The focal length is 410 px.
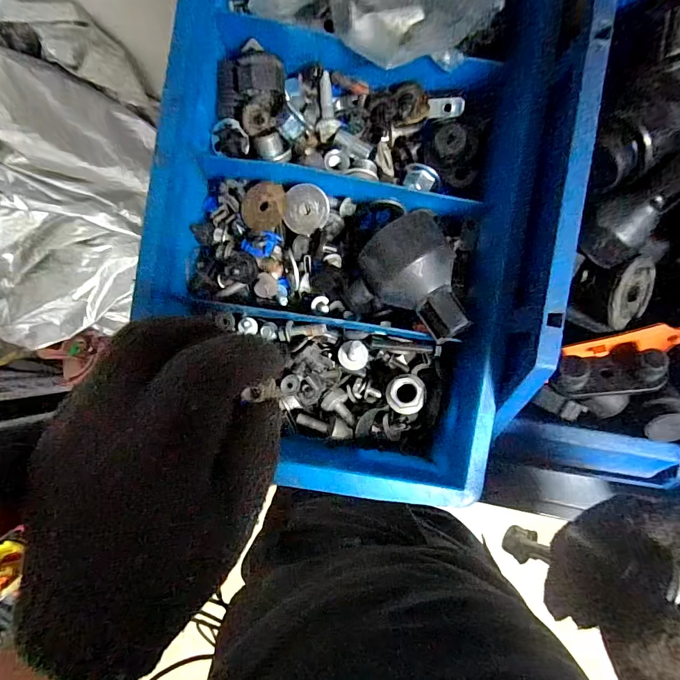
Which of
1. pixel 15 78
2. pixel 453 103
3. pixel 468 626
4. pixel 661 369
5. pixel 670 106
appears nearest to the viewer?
pixel 670 106

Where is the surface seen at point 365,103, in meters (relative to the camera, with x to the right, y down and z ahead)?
(0.016, -0.151, 0.279)

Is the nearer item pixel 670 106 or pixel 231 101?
pixel 670 106

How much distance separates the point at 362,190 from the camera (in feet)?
0.881

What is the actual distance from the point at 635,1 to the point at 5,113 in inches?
31.29

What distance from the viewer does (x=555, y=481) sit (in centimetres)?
31.9

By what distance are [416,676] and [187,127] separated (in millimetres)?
422

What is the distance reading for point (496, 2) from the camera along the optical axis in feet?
0.701

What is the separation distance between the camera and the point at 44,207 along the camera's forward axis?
2.548ft

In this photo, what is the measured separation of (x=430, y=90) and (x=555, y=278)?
156mm

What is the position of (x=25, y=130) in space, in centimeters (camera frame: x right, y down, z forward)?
(-49.4, -32.5, 65.1)

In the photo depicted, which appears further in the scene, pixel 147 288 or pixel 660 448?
pixel 660 448

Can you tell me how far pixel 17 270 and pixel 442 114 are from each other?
1.023 metres

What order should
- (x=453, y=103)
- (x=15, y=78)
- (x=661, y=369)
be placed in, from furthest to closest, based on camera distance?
(x=15, y=78), (x=453, y=103), (x=661, y=369)

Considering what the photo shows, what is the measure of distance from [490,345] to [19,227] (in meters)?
0.946

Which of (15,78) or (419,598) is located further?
(15,78)

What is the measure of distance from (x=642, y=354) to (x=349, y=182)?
0.208 m

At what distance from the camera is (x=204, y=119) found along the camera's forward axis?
26.1cm

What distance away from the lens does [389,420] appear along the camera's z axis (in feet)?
0.901

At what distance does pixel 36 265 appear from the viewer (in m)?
0.899

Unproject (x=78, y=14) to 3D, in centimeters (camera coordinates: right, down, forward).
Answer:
(-39.3, -48.2, 63.9)

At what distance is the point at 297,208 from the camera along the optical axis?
26.3 cm

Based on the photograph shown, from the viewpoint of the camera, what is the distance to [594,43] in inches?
8.32
